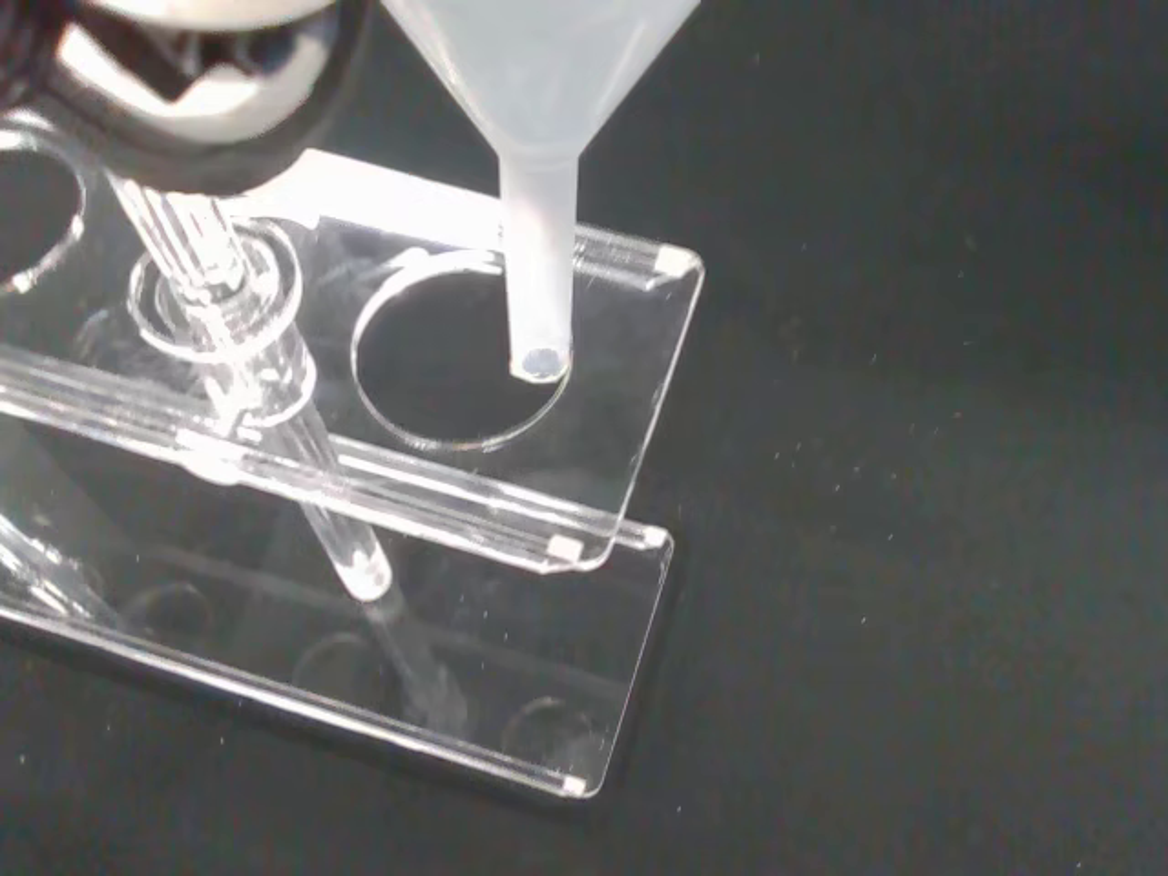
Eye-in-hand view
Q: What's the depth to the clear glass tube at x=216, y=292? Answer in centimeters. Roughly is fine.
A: 23
